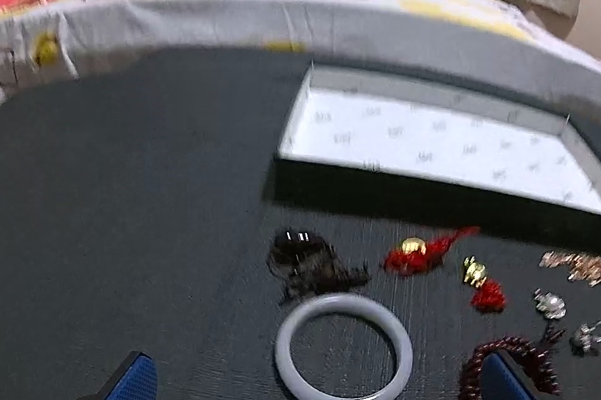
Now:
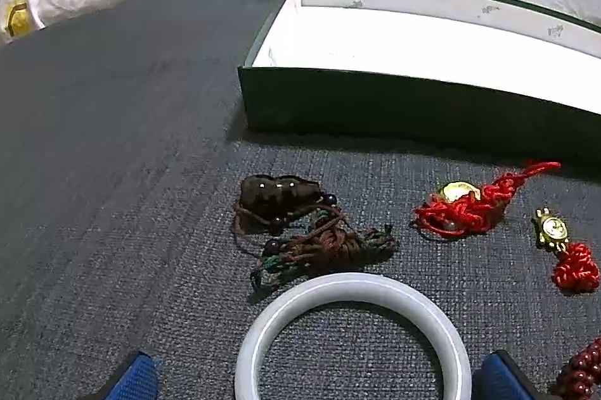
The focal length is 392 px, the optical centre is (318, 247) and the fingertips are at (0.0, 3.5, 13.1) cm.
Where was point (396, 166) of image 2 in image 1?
[373, 225]
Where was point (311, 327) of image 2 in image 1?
[317, 324]
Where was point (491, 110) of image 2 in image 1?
[445, 194]
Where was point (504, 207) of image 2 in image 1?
[442, 256]
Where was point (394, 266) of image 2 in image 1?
[367, 289]
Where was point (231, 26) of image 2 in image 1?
[255, 103]
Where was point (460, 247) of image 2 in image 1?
[410, 280]
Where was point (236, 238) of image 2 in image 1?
[270, 267]
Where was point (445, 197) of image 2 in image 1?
[403, 248]
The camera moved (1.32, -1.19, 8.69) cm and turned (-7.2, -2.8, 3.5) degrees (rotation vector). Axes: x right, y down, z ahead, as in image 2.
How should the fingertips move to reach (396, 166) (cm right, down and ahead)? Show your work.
Same point in image 1: (373, 225)
Lens distortion: small
Corrected for the turn = (373, 225) rotated by (7.2, 2.8, -3.5) degrees = (391, 171)
Shift in x = 391 − 396 = -5 px, too small to triangulate
Depth by eye ≈ 16.8 cm
Right of the camera = (x − centre x) × depth ÷ focal length = (396 − 318) × 16.8 ÷ 392 = 3.3 cm
Down from the camera = (y − centre y) × depth ÷ focal length = (166 − 247) × 16.8 ÷ 392 = -3.5 cm
From the fingertips = (right, down, depth) − fingertips = (3.3, -3.5, 16.8) − (0.0, 3.5, 13.1) = (3.3, -7.0, 3.7) cm
If I closed now, would that point be between the fingertips? no
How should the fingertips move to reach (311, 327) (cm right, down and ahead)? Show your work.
Same point in image 1: (317, 324)
Lens distortion: small
Corrected for the turn = (317, 324) rotated by (7.2, 2.8, -3.5) degrees = (339, 273)
Shift in y = 273 − 327 = -54 px
Pixels from centre = 273 − 247 = 26 px
Depth = (focal length × move down − pixels from centre × move ahead) ÷ shift = (392 × (-1.19) − 26 × 8.69) ÷ (-54) = (-466.48 − 225.94) ÷ (-54) = -692.42 ÷ (-54) = 12.8 cm
Right of the camera = (x − centre x) × depth ÷ focal length = (311 − 318) × 12.8 ÷ 392 = -0.2 cm
Down from the camera = (y − centre y) × depth ÷ focal length = (327 − 247) × 12.8 ÷ 392 = 2.6 cm
From the fingertips = (right, down, depth) − fingertips = (-0.2, 2.6, 12.8) − (0.0, 3.5, 13.1) = (-0.2, -0.9, -0.3) cm
If I closed now, would that point be between the fingertips? yes
